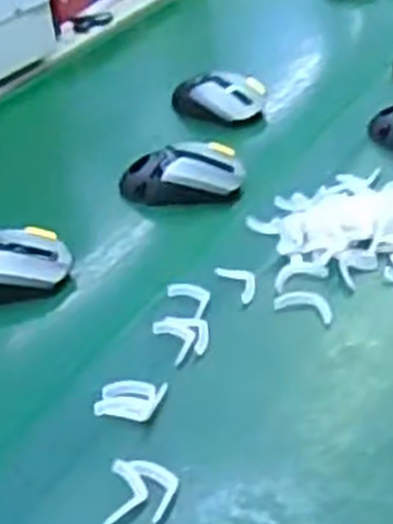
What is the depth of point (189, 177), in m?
0.788
